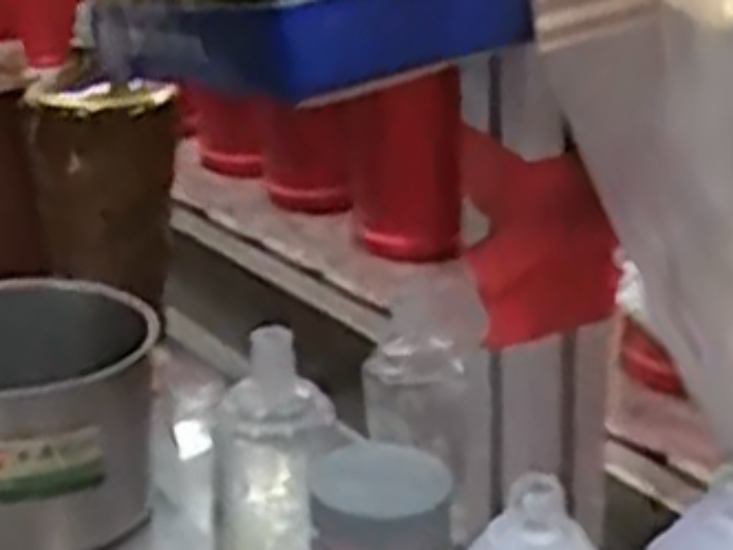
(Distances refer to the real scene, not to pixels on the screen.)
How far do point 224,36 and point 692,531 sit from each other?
0.781 ft

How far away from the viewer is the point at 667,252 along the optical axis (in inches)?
18.44

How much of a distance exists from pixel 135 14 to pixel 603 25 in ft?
0.47

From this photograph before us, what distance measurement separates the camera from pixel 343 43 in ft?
1.35

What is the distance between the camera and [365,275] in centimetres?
98.6

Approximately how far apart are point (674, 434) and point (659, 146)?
29.8 cm

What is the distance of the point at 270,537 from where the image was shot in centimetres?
67.3

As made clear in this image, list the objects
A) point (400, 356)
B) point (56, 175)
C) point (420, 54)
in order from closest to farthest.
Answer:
point (420, 54) → point (400, 356) → point (56, 175)

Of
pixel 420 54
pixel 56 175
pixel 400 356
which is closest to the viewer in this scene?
pixel 420 54

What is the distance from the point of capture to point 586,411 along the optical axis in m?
0.59

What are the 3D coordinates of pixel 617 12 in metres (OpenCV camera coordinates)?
(0.074, -0.078, 0.457)

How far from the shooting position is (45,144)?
90.4 cm

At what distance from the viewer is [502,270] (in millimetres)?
559

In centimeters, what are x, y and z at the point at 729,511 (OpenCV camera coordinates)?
(12.4, 8.1, 52.6)

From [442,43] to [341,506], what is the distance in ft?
0.60

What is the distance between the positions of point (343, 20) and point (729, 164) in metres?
0.12

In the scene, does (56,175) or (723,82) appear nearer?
(723,82)

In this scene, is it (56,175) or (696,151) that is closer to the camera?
(696,151)

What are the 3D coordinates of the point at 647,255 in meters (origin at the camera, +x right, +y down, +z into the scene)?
(0.088, -0.006, 0.479)

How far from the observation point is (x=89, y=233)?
898 mm

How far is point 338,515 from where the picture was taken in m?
0.54

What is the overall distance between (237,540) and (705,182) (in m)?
0.30

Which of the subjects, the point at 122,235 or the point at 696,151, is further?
the point at 122,235
